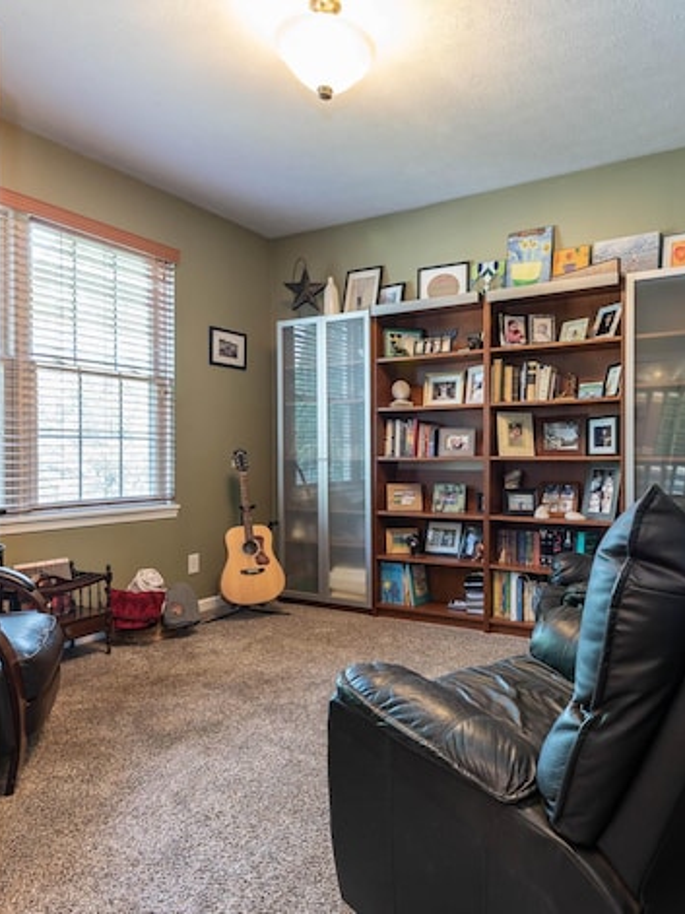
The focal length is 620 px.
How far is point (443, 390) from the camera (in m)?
3.961
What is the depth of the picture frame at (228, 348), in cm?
427.7
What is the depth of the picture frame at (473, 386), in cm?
378.7
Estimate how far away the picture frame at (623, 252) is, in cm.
336.3
